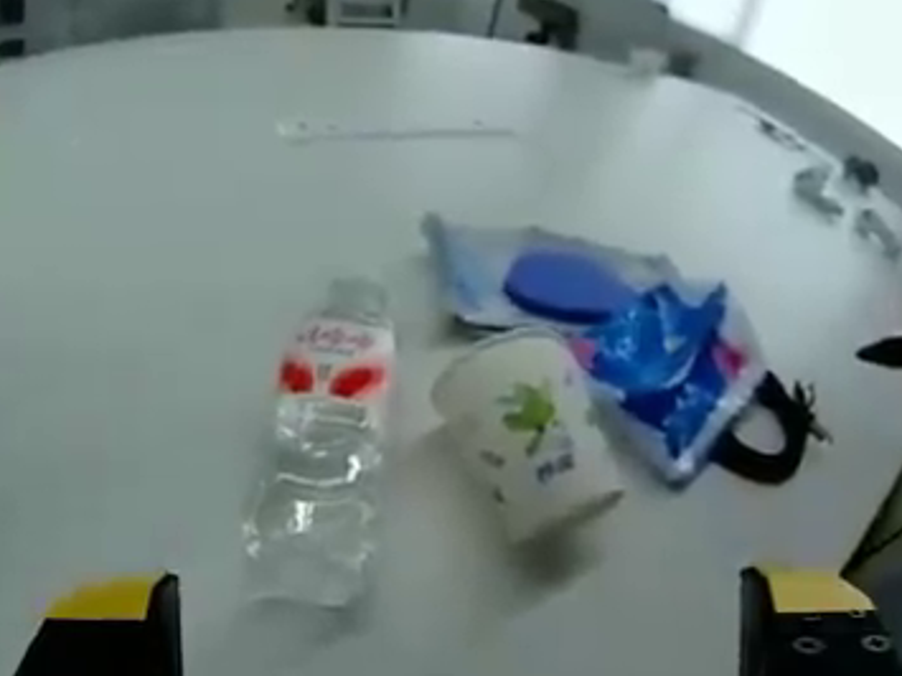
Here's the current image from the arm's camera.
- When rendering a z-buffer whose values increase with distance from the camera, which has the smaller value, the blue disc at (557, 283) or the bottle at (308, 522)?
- the bottle
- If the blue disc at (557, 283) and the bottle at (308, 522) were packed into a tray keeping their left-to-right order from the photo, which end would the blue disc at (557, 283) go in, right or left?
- right
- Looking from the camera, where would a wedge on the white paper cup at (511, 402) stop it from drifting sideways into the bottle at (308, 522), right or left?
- left
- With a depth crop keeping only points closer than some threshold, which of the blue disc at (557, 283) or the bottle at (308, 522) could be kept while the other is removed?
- the bottle
